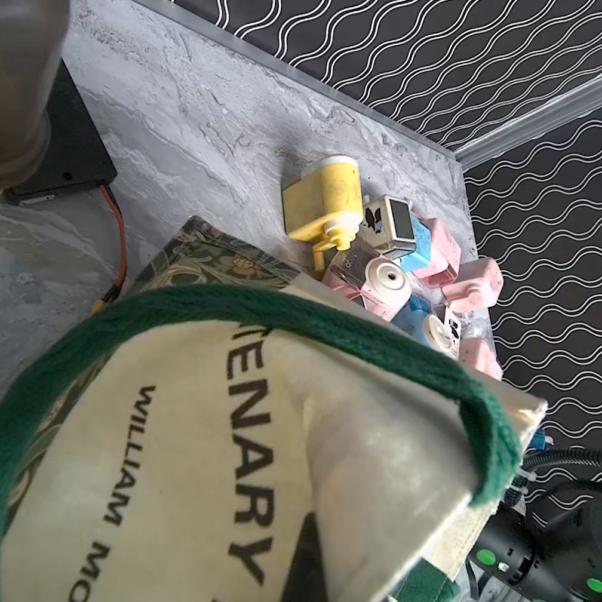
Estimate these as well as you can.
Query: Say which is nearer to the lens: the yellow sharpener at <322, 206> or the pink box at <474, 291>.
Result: yellow sharpener
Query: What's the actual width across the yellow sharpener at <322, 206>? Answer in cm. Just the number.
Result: 9.0
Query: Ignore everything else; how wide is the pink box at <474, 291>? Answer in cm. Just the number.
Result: 7.1
